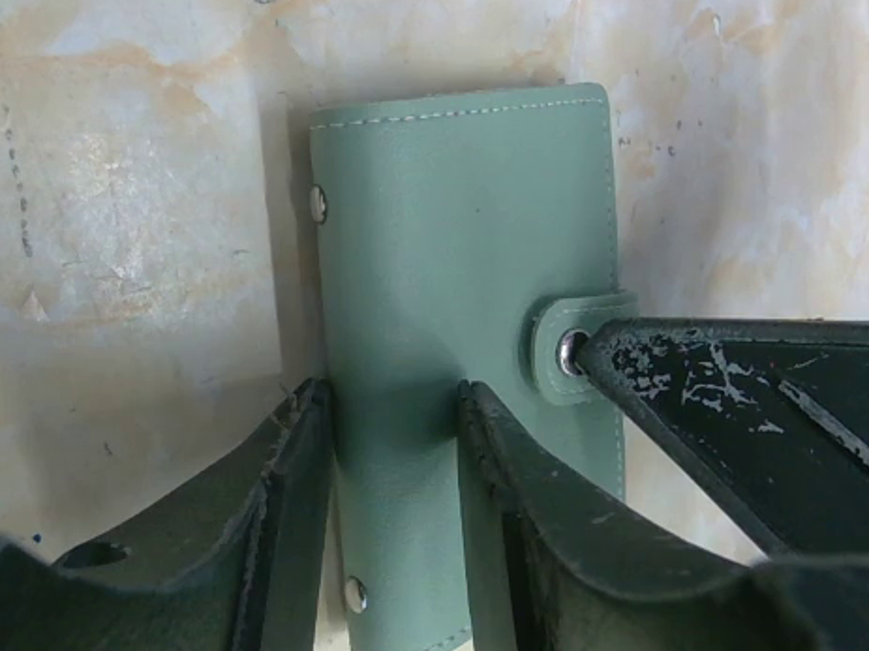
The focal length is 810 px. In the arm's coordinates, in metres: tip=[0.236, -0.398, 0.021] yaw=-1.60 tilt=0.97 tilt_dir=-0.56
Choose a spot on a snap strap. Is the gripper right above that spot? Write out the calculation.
Snap strap: pixel (565, 340)
Going straight down, the gripper lands at: (388, 401)
Error right in the image ≈ 0.040 m
Error up in the image ≈ 0.009 m
Image right, in the arm's axes = (cos(yaw), sin(yaw)) = (cos(-1.60), sin(-1.60)) = (-0.029, -1.000)
Image up, in the arm's axes = (-sin(yaw), cos(yaw)) = (1.000, -0.029)
Move = error right × image right + error up × image up = 0.040 × (-0.029, -1.000) + 0.009 × (1.000, -0.029) = (0.008, -0.040) m
Target = tip + move = (0.236, -0.398) + (0.008, -0.040) = (0.244, -0.438) m
Length of the move = √(0.008² + (-0.040)²) = 0.041 m
Lined up (within 0.02 m)? 0.041 ≥ 0.02, so no
